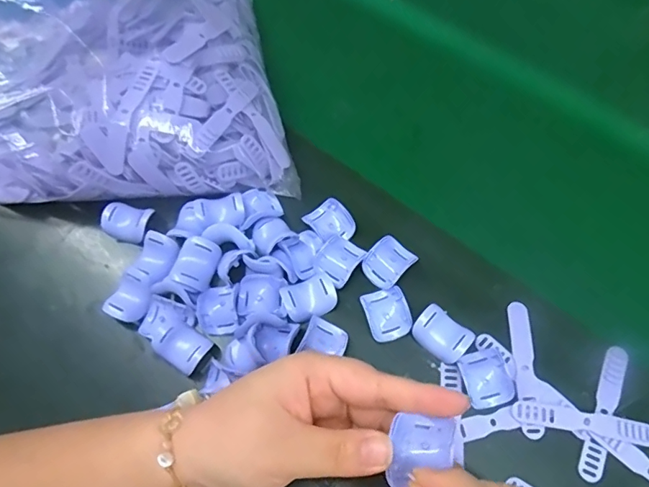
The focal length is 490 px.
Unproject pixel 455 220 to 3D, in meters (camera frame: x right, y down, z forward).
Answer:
(0.205, -0.035, 0.757)

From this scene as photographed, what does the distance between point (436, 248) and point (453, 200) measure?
0.380m

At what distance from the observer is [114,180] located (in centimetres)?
39.1

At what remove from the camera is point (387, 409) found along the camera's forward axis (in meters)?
0.237

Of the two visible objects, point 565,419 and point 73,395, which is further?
point 73,395

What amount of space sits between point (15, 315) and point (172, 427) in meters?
0.215

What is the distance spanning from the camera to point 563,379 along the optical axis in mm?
330

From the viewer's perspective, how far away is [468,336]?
0.335 m

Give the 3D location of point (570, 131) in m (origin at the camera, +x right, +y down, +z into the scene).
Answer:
(0.323, -0.147, 0.636)

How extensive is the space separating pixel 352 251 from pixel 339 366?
154 mm

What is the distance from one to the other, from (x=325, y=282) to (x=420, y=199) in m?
0.458

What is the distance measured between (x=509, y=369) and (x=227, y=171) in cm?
26.1

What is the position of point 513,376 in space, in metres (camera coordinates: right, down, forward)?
(0.132, 0.093, 0.333)

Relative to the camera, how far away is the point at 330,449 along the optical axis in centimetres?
22.0

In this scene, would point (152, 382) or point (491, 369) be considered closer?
point (491, 369)

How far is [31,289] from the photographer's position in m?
0.393

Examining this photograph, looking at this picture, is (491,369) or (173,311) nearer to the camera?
(491,369)

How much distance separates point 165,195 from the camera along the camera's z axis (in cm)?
41.2

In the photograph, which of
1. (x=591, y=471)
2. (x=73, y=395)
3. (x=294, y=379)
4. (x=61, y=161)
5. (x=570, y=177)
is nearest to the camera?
(x=294, y=379)

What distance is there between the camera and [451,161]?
0.732 meters

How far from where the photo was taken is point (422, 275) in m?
0.395

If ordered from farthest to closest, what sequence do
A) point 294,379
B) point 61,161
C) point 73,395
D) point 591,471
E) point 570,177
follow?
point 570,177, point 61,161, point 73,395, point 591,471, point 294,379

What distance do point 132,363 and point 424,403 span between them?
0.757ft
